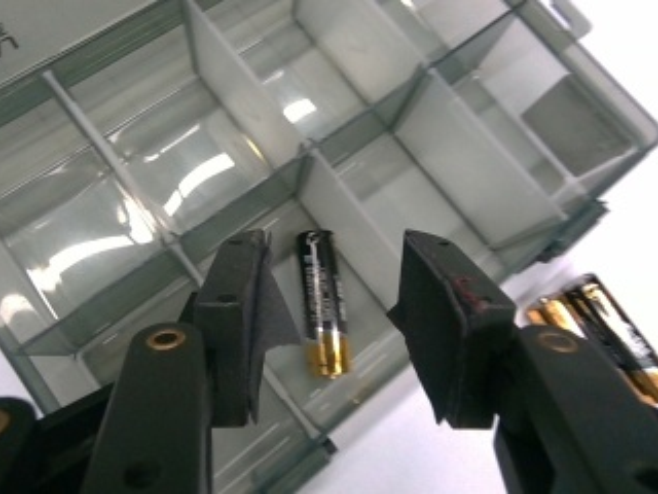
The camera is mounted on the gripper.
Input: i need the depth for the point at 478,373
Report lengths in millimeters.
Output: 76
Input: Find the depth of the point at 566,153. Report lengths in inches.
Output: 7.2
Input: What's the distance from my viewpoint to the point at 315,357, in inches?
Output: 5.7
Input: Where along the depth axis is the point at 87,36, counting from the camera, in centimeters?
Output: 14.8
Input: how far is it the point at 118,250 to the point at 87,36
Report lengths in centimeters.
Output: 7.6
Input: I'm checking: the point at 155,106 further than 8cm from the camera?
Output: Yes
